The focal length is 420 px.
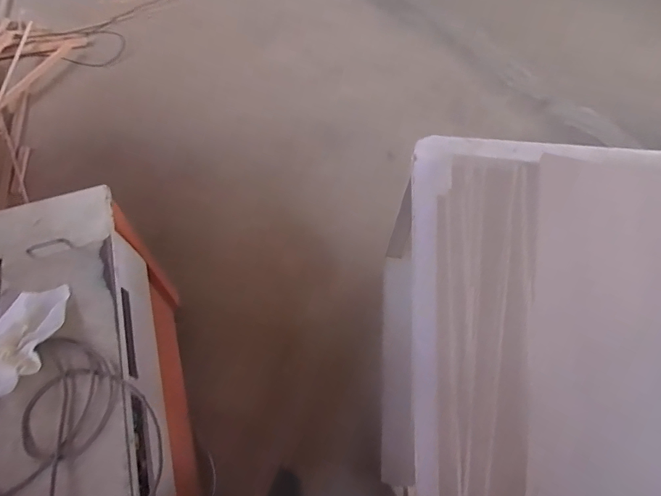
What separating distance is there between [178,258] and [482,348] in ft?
6.818

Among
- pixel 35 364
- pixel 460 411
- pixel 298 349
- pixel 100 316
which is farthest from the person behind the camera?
pixel 298 349

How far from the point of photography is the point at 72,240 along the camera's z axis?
2.992 feet

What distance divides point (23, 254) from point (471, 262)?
0.939m

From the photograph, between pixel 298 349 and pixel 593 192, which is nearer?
pixel 593 192

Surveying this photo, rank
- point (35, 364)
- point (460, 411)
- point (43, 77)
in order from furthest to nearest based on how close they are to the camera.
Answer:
point (43, 77), point (35, 364), point (460, 411)

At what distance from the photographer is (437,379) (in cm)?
74.7

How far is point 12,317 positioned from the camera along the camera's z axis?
0.779 metres

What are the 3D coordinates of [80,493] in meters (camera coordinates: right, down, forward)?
(-0.422, 0.414, 0.678)

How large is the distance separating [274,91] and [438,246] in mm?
1915

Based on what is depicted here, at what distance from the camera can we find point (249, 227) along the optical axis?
2.480m

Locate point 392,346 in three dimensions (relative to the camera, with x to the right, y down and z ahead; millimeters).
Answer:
(191, 309, 1343)

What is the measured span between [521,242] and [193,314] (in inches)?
84.07

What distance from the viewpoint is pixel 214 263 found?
2.483 meters

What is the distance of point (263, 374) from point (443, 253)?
78.8 centimetres

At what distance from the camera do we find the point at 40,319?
31.38 inches

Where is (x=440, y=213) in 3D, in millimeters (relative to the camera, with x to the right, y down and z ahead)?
(224, -71, 882)

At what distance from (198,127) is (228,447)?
1659mm

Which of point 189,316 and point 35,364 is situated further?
point 189,316

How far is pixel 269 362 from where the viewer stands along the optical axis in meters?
1.369

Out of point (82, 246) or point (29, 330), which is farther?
point (82, 246)

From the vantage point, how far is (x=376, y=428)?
128.1 centimetres

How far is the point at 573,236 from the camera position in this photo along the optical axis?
2.477ft
